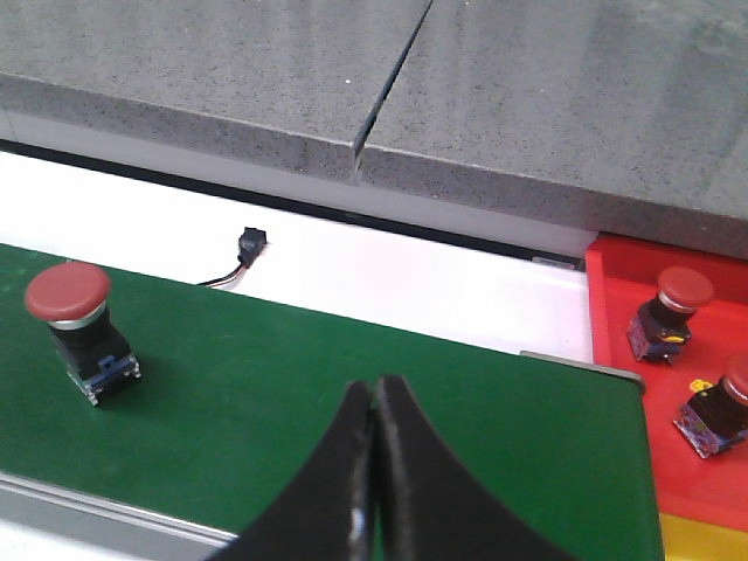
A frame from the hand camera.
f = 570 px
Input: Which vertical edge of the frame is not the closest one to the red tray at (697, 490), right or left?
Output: Left
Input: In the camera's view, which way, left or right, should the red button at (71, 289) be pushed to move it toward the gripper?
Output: Right
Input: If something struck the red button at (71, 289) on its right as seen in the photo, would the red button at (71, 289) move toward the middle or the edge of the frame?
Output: The edge
